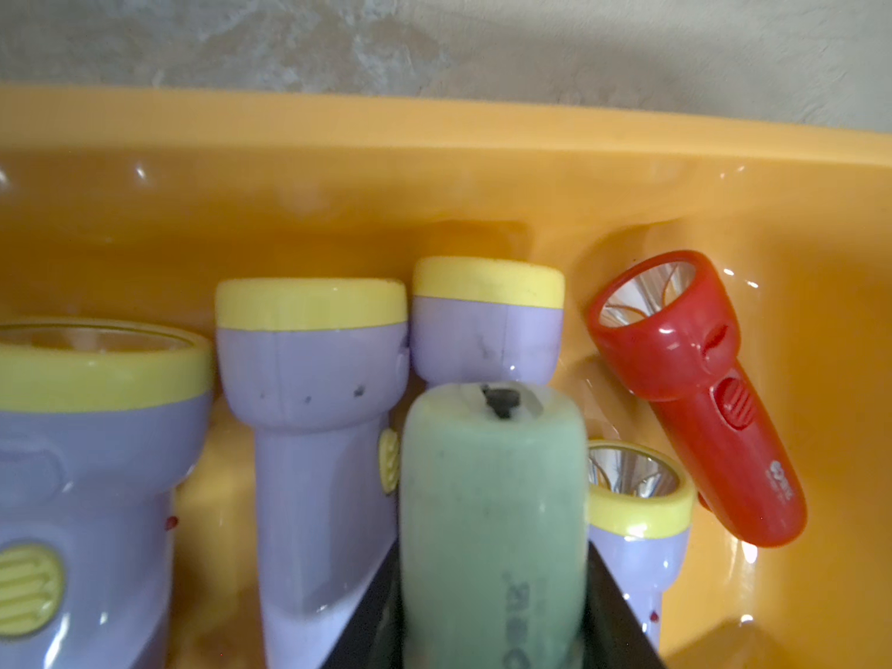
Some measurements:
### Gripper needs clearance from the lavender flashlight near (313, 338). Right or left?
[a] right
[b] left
a

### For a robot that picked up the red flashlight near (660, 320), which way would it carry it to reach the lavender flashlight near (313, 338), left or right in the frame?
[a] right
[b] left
b

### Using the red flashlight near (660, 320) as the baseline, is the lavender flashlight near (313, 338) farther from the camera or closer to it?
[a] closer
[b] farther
a

